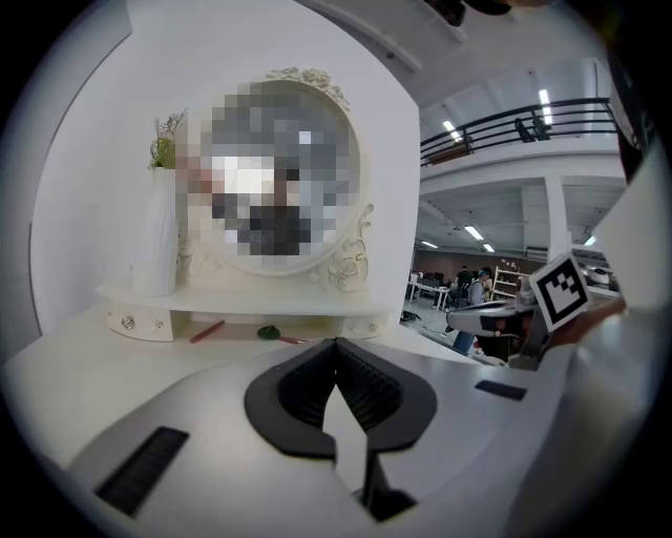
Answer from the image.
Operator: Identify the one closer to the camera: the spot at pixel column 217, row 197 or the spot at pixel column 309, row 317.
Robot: The spot at pixel column 217, row 197.
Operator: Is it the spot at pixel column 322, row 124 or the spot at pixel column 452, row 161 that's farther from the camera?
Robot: The spot at pixel column 452, row 161.
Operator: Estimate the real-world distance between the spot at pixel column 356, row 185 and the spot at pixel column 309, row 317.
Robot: 440mm.
